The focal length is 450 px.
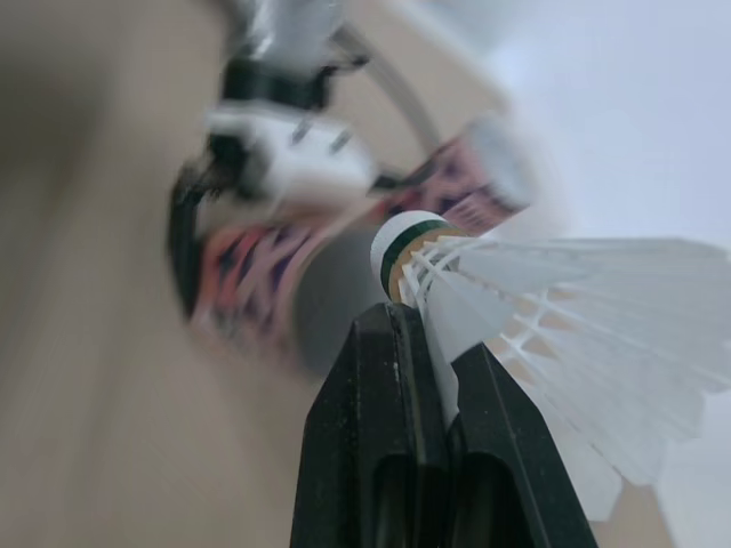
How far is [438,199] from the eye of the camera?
290mm

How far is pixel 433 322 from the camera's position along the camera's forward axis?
76 mm

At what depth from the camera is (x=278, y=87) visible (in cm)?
22.4

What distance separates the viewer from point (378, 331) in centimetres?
7.3

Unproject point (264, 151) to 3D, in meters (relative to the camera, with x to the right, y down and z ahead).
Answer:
(-0.048, -0.058, 0.208)

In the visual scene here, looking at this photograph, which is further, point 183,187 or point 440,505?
point 183,187

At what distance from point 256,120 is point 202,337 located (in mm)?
120

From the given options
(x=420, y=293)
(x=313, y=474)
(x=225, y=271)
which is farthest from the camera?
(x=225, y=271)

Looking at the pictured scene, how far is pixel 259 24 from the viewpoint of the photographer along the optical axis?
0.224 m

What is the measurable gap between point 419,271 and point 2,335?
20.2 cm

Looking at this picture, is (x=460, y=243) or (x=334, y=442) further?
(x=460, y=243)

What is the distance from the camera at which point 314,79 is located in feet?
0.784

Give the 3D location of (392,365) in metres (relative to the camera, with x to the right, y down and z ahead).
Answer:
(0.004, 0.014, 0.067)

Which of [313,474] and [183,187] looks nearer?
[313,474]

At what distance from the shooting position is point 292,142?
21.3cm

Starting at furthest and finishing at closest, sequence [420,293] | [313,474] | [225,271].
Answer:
1. [225,271]
2. [420,293]
3. [313,474]

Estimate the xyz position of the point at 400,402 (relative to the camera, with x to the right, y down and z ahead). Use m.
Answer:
(0.005, 0.018, 0.062)

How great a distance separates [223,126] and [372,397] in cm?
19.3

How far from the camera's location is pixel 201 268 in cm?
22.9

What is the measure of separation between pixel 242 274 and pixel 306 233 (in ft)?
0.150

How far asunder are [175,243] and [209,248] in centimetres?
4.2

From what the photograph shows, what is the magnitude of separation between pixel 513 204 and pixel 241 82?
0.168 m

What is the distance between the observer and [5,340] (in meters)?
0.194
